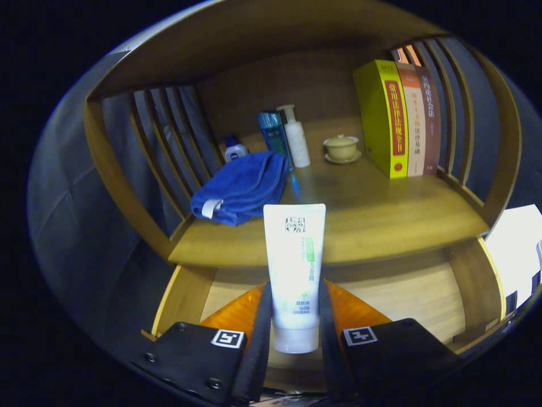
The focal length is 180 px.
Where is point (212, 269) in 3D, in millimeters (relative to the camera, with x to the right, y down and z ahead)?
(-144, 178, 402)

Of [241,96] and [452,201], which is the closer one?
[452,201]

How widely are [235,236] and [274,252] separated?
21.7 centimetres

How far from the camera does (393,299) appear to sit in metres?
0.223

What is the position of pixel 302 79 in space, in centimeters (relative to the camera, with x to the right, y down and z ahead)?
(6.8, -37.8, 38.1)

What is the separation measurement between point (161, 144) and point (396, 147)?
1.648ft

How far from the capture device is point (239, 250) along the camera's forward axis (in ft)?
0.954

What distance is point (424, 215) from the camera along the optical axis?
0.219m

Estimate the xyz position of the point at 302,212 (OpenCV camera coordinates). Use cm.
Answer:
(2.0, 0.7, 11.6)

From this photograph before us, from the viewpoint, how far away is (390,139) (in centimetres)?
28.2

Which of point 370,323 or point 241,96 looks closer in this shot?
point 370,323

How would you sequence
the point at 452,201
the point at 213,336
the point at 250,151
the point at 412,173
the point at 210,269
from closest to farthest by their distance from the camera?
1. the point at 213,336
2. the point at 452,201
3. the point at 412,173
4. the point at 210,269
5. the point at 250,151

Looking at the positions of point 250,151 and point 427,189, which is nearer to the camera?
point 427,189

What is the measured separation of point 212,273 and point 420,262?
462 millimetres

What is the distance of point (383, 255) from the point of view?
196mm

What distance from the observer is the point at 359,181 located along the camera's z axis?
14.06 inches

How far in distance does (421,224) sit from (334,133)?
37.0 cm

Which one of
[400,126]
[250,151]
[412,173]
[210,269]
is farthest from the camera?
[250,151]

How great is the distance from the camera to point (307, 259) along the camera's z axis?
0.116 meters

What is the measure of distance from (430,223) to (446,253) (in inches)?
6.06

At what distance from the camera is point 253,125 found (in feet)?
1.625

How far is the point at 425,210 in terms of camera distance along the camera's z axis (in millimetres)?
225

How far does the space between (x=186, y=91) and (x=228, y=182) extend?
1.243 ft
